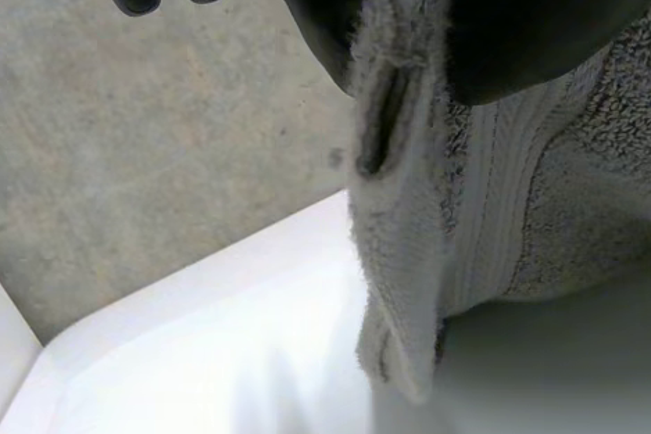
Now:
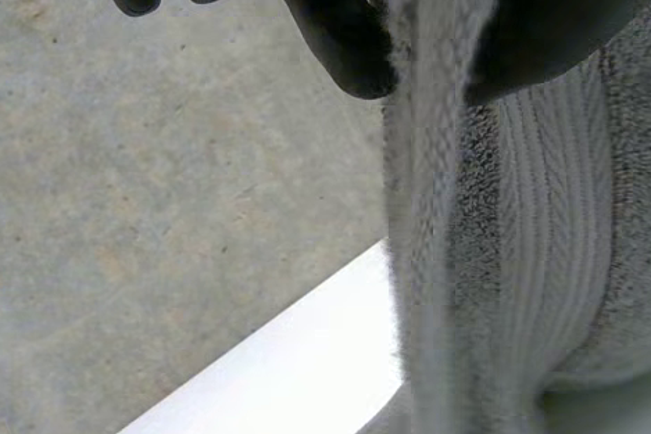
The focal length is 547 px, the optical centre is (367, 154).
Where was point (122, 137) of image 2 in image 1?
[202, 18]
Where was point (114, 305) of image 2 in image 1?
[184, 165]
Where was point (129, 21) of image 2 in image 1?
out of view
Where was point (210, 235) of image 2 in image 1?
[272, 117]
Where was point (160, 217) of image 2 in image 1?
[229, 94]
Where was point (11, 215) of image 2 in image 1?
[106, 76]
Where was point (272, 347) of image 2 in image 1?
[312, 223]
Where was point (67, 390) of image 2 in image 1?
[142, 228]
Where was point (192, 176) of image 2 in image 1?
[261, 62]
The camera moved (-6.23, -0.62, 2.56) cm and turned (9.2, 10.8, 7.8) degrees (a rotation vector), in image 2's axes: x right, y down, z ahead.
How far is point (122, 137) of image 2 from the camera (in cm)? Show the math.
Same point in image 1: (202, 18)
Lens distortion: small
With the camera's turn undone = (202, 18) rotated by (-9.2, -10.8, -7.8) degrees = (75, 133)
Disparity in x = 75 − 122 = -47 px
Pixels from centre = 75 − 367 = -292 px
Depth = (focal length × move right − pixels from centre × move ahead) ÷ disparity = (547 × (-6.23) − (-292) × 2.56) ÷ (-47) = (-3407.81 − (-747.52)) ÷ (-47) = -2660.29 ÷ (-47) = 56.6 cm
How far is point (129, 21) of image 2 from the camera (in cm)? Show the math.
Same point in image 1: out of view, so can't triangulate
Estimated depth ≈ 57.4 cm
